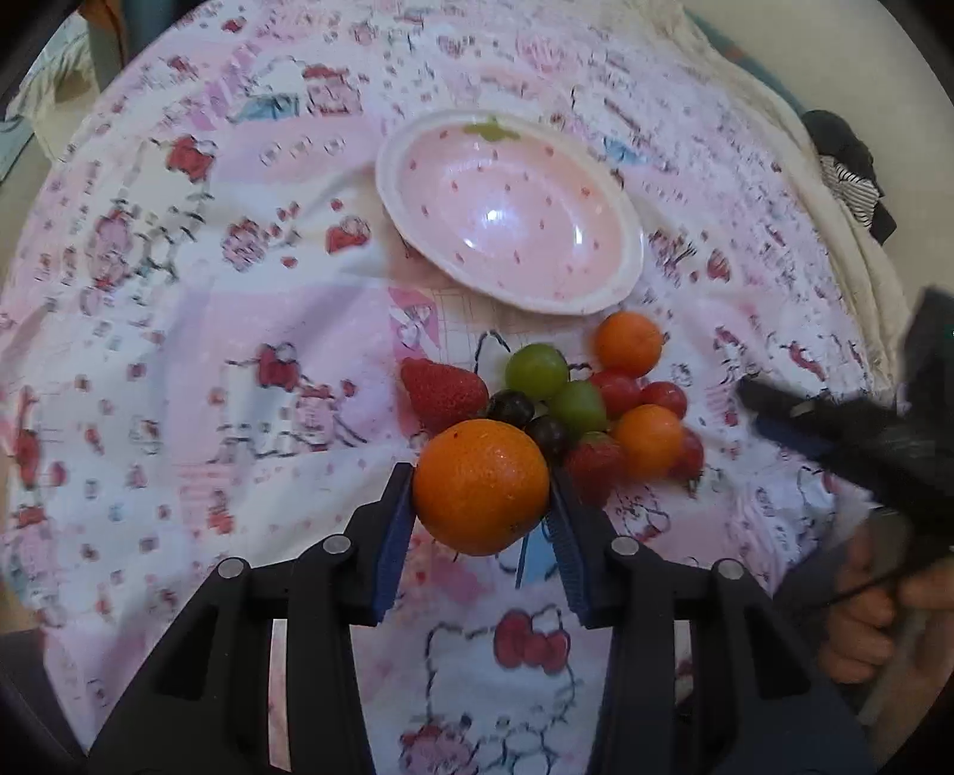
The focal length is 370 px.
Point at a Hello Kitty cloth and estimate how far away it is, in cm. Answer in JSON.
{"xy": [216, 302], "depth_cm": 14.6}
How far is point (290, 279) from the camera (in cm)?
16.9
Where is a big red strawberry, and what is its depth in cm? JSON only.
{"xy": [445, 394], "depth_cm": 16.8}
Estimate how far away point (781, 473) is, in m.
0.233
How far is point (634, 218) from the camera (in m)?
0.255
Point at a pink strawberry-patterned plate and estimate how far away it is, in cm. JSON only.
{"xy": [505, 200], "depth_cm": 24.9}
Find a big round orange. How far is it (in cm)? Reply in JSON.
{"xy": [482, 477], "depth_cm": 9.4}
